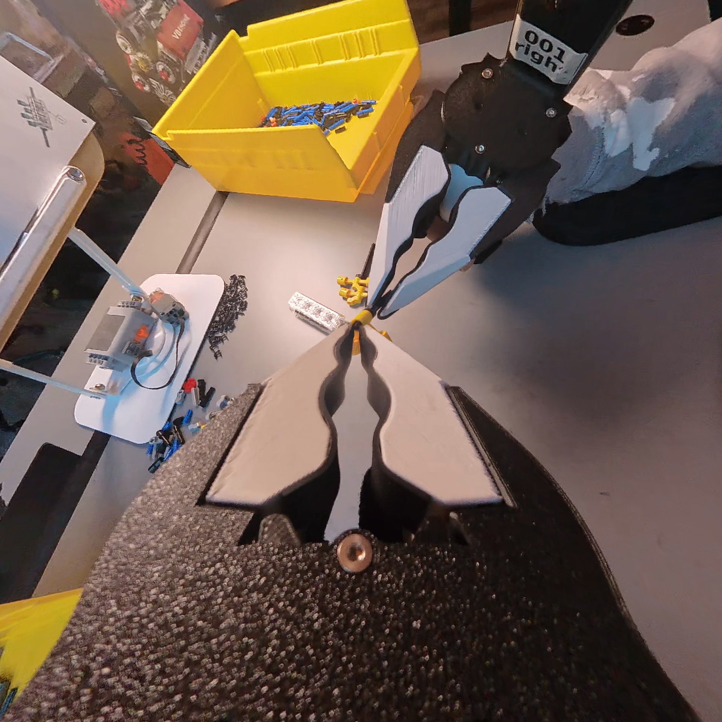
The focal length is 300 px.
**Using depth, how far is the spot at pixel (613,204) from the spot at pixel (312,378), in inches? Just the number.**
12.3

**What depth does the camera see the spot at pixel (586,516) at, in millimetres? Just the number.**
203

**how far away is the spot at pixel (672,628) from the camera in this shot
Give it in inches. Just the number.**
6.8

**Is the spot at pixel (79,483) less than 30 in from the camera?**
Yes

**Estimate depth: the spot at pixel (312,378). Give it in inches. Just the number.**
3.9

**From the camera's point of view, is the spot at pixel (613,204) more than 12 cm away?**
Yes

